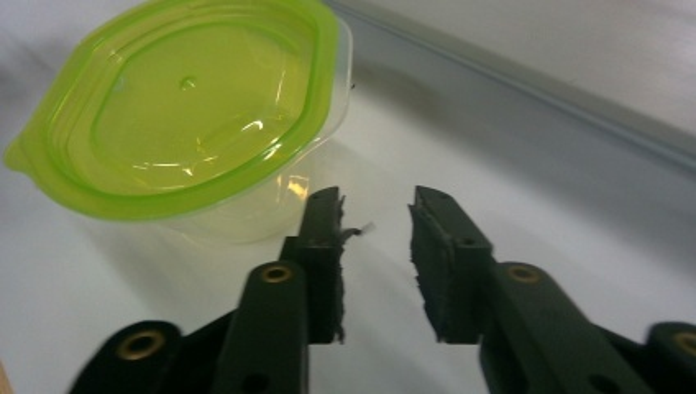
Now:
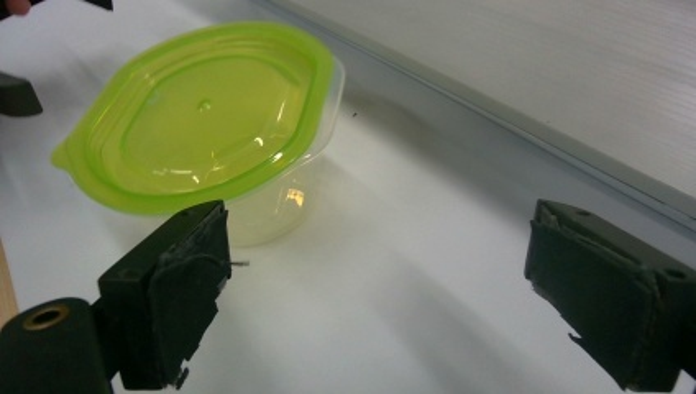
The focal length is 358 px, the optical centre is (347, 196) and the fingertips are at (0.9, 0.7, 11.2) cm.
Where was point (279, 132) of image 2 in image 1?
[282, 111]
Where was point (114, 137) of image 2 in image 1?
[80, 128]
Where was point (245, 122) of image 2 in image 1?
[239, 101]
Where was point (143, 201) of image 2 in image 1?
[126, 203]
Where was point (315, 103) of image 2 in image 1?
[322, 75]
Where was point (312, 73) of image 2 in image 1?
[314, 39]
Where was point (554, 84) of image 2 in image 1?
[573, 38]
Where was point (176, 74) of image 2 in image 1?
[148, 49]
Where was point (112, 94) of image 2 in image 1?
[71, 78]
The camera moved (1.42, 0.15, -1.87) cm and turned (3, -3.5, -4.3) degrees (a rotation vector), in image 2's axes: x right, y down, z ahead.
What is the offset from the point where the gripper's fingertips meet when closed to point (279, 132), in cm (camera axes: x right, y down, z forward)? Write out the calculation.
Same point in image 1: (282, 111)
Lens distortion: small
Corrected for the turn = (282, 111) rotated by (-3, 3.5, 4.3) degrees = (311, 127)
Parallax in x = 311 - 279 = 32 px
Pixels from centre = 311 - 347 = -36 px
Depth = (focal length · move right - pixels from centre · move ahead) / parallax = (358 · 1.42 - (-36) · (-1.87)) / 32 = (508.36 - 67.32) / 32 = 441.04 / 32 = 13.8 cm
Right of the camera = (x - centre x) · depth / focal length = (279 - 347) · 13.8 / 358 = -2.6 cm
Down from the camera = (y - centre y) · depth / focal length = (132 - 196) · 13.8 / 358 = -2.5 cm
Offset = (right, down, depth) - fingertips = (-2.6, -2.5, 13.8) - (0.9, 0.7, 11.2) = (-3.5, -3.2, 2.6) cm
Between the fingers? no
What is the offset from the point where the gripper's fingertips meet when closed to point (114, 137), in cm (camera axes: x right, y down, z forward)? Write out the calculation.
Same point in image 1: (80, 128)
Lens distortion: small
Corrected for the turn = (80, 128) rotated by (-3, 3.5, 4.3) degrees = (120, 132)
Parallax in x = 120 - 114 = 6 px, too small to triangulate
Estimated depth ≈ 14.4 cm
Right of the camera = (x - centre x) · depth / focal length = (114 - 347) · 14.4 / 358 = -9.4 cm
Down from the camera = (y - centre y) · depth / focal length = (137 - 196) · 14.4 / 358 = -2.4 cm
Offset = (right, down, depth) - fingertips = (-9.4, -2.4, 14.4) - (0.9, 0.7, 11.2) = (-10.3, -3.1, 3.2) cm
Between the fingers? no
